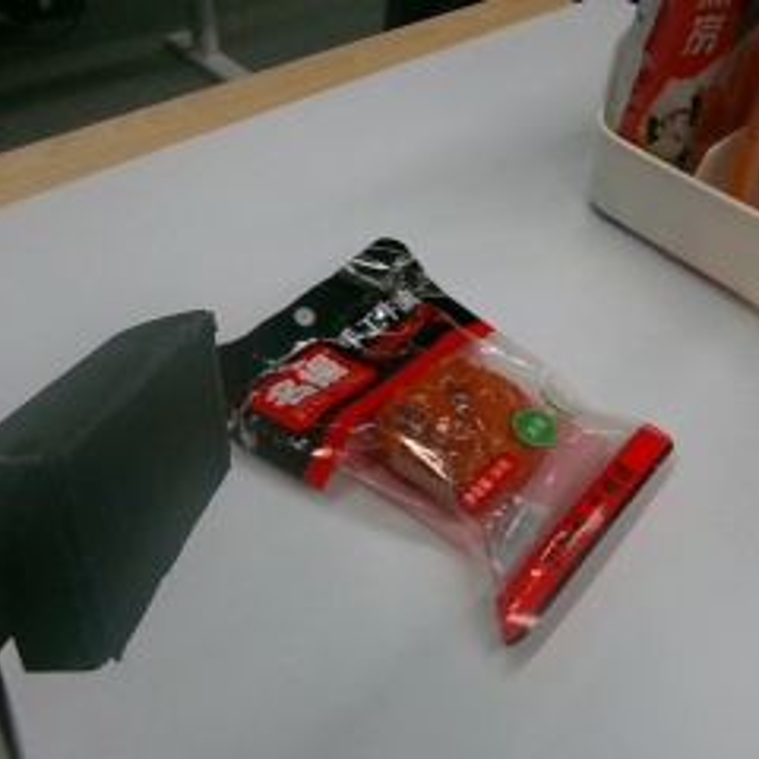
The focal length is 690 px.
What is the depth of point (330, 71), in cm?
49.0
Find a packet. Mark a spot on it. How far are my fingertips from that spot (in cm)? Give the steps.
Where the fingertips would meet: at (497, 350), depth ≈ 10.8 cm
Packet: at (381, 390), depth ≈ 25.4 cm
Ahead = object depth - fingertip depth = 25.4 - 10.8 = 14.6 cm
Right of the fingertips ≈ -3.7 cm
Down from the fingertips ≈ 0.8 cm
Total distance = √(ahead² + right² + down²) = √(14.6² + (-3.7)² + 0.8²) = 15.1 cm
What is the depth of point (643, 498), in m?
0.261
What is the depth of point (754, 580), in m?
0.243
